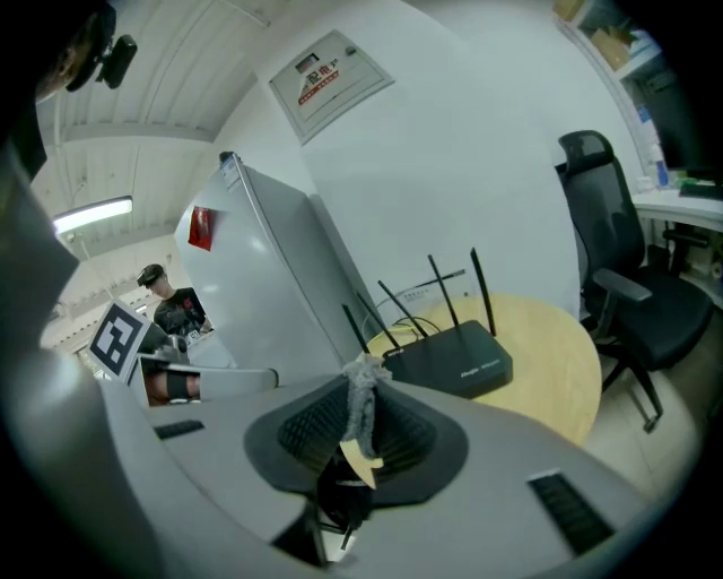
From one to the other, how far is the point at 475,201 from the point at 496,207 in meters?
0.084

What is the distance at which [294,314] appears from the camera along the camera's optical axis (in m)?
0.515

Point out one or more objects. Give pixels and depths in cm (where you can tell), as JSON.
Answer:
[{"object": "router", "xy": [452, 359], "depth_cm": 29.8}, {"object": "person", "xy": [168, 303]}]

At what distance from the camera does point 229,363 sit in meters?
0.724

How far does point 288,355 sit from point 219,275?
397mm

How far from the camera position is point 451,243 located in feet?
1.930

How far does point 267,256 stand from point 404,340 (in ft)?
1.642

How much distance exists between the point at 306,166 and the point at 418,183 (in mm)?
505

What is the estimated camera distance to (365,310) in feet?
3.583

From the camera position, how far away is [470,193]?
0.506m

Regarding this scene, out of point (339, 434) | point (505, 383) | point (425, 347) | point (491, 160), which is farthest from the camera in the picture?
point (491, 160)

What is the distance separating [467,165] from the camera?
47.5 centimetres

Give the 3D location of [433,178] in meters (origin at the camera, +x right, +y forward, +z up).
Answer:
(0.264, 0.533, 0.400)

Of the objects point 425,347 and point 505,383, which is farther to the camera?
point 425,347

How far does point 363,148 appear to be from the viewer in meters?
0.571

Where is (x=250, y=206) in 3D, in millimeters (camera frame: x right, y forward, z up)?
(-339, 442, 250)

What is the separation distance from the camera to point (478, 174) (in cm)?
47.2

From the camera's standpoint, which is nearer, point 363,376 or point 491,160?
point 363,376
